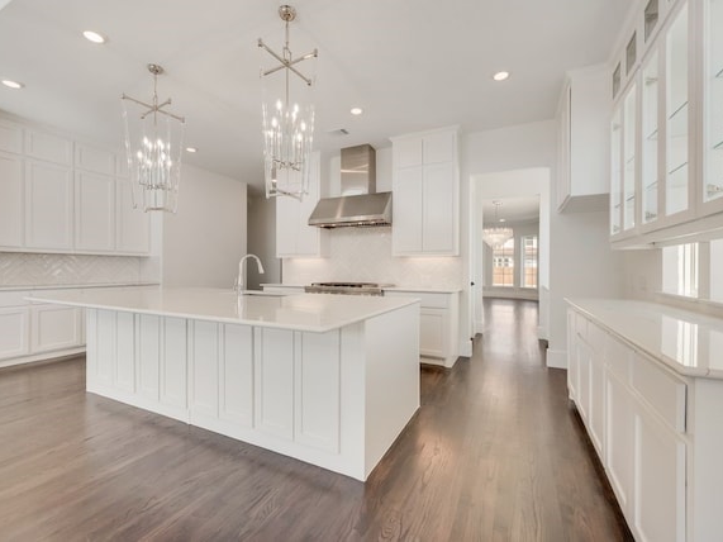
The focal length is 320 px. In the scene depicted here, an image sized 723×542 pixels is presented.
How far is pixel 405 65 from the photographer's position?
2775 mm

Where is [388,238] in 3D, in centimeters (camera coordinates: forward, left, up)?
(482, -40, 49)

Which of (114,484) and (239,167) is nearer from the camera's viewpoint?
(114,484)

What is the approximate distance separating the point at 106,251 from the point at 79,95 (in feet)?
7.22

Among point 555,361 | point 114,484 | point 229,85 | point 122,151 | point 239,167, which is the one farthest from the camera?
point 239,167

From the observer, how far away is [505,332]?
587 centimetres

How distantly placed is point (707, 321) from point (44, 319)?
617 cm

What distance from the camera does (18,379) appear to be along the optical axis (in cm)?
335

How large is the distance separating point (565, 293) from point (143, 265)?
242 inches

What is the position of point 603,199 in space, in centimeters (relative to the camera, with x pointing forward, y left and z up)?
(300, -224, 67)

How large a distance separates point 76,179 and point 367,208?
155 inches

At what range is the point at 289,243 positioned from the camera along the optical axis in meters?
5.25

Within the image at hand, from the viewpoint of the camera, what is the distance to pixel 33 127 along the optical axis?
391 centimetres

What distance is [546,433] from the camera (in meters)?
2.29

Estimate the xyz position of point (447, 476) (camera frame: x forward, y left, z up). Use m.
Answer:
(1.82, -0.48, -1.16)

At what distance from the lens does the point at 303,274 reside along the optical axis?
5.49 metres

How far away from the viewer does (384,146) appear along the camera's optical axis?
4753mm

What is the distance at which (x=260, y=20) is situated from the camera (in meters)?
2.25

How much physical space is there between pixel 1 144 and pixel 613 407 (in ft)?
20.0

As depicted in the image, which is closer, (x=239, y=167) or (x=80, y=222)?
(x=80, y=222)

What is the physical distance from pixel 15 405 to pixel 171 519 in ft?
7.71

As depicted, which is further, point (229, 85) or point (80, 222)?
point (80, 222)

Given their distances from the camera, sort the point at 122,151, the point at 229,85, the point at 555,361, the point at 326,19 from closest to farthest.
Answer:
1. the point at 326,19
2. the point at 229,85
3. the point at 555,361
4. the point at 122,151
